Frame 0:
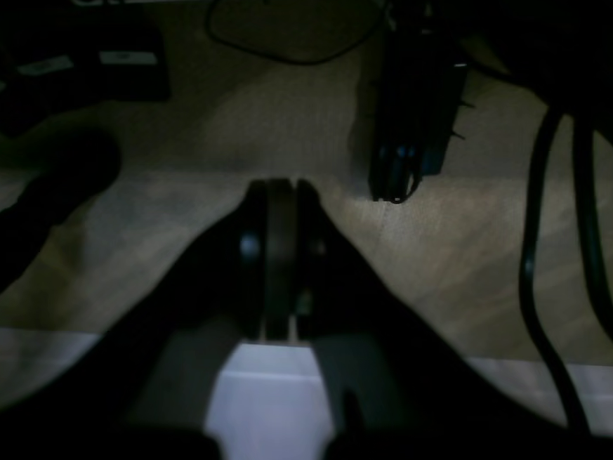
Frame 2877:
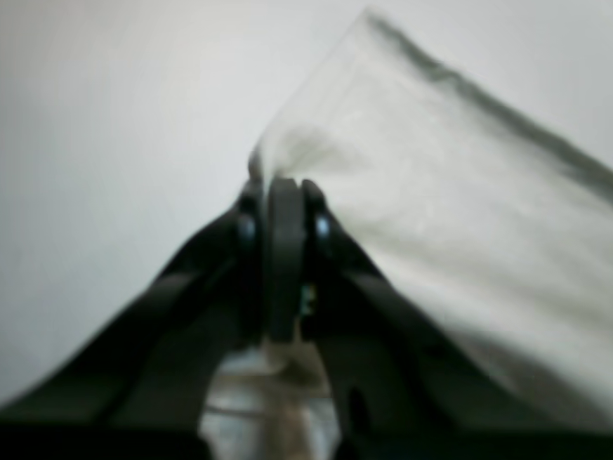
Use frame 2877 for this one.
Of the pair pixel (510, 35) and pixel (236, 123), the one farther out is pixel (510, 35).
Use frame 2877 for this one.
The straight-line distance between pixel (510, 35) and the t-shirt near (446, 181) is 99 mm.
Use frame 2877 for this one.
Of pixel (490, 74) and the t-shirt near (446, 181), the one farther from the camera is pixel (490, 74).
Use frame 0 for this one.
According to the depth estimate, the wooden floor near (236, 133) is 678 mm from the camera.
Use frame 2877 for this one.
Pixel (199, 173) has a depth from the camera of 172 mm.
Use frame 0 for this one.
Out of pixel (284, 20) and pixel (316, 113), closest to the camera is pixel (284, 20).
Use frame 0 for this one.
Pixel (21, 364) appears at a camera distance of 1020 mm.
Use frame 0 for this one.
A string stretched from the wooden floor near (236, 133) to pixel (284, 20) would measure 202 mm.
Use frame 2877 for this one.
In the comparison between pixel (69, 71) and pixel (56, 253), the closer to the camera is pixel (56, 253).
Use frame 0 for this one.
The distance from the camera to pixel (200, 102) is 643 mm.
